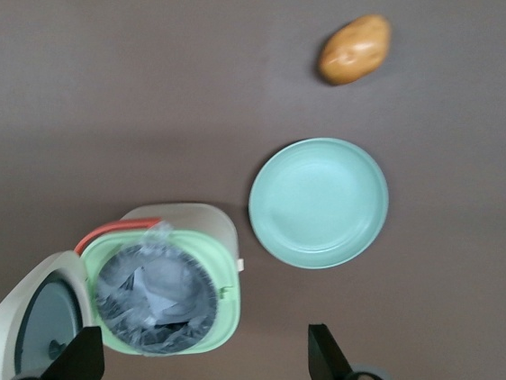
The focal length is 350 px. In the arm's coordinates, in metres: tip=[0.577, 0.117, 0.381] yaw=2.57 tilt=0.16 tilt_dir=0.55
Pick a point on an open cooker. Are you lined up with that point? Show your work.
Open cooker: pixel (228, 284)
Spot straight below the gripper: (242, 169)
Offset right in the image ≈ -0.010 m
Offset up in the image ≈ -0.096 m
Image right, in the arm's axes = (cos(yaw), sin(yaw)) = (cos(2.57), sin(2.57)) = (-0.841, 0.541)
Image up, in the arm's axes = (-sin(yaw), cos(yaw)) = (-0.541, -0.841)
Move = offset right × image right + offset up × image up = -0.010 × (-0.841, 0.541) + (-0.096) × (-0.541, -0.841) = (0.060, 0.075) m
New position = tip + move = (0.577, 0.117) + (0.060, 0.075) = (0.637, 0.192) m
Length of the move = √(0.060² + 0.075²) = 0.096 m
Lined up (within 0.02 m)? 0.096 ≥ 0.02, so no
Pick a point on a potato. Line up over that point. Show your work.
Potato: pixel (354, 49)
Spot straight below the gripper: (242, 169)
Offset right in the image ≈ 0.143 m
Offset up in the image ≈ 0.157 m
Image right, in the arm's axes = (cos(yaw), sin(yaw)) = (cos(2.57), sin(2.57)) = (-0.841, 0.541)
Image up, in the arm's axes = (-sin(yaw), cos(yaw)) = (-0.541, -0.841)
Move = offset right × image right + offset up × image up = 0.143 × (-0.841, 0.541) + 0.157 × (-0.541, -0.841) = (-0.205, -0.055) m
New position = tip + move = (0.577, 0.117) + (-0.205, -0.055) = (0.372, 0.062) m
Length of the move = √((-0.205)² + (-0.055)²) = 0.212 m
Lined up to begin with (within 0.02 m)? 0.212 ≥ 0.02, so no
